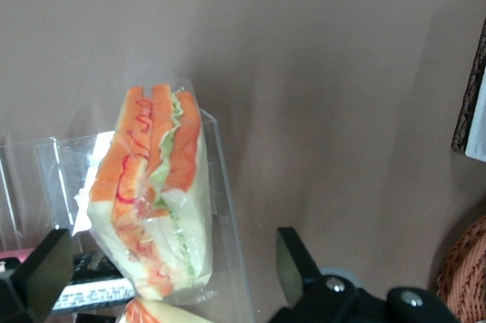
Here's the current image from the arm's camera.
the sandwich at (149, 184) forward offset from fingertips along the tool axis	1 centimeter
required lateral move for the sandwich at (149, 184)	Left
